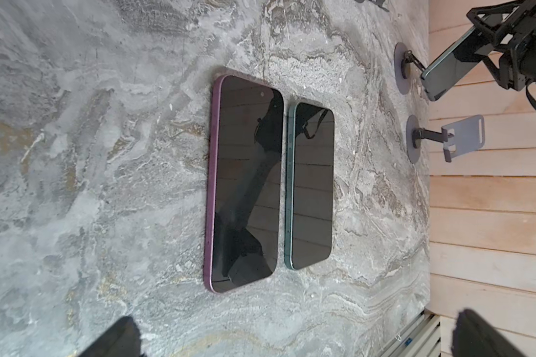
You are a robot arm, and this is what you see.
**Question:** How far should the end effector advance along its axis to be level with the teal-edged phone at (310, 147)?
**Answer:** 224 mm in the pointing direction.

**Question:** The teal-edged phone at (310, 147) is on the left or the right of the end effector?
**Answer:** Looks like right.

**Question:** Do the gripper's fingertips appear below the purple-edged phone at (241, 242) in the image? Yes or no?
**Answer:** Yes.

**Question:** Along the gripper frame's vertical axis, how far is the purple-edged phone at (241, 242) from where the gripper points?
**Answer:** Move 85 mm down.

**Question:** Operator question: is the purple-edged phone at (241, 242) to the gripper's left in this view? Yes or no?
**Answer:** yes

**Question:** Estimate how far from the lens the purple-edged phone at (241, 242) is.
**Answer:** Roughly 247 mm.

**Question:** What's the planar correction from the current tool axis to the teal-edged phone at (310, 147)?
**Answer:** The gripper should go 17 mm right and 60 mm down.

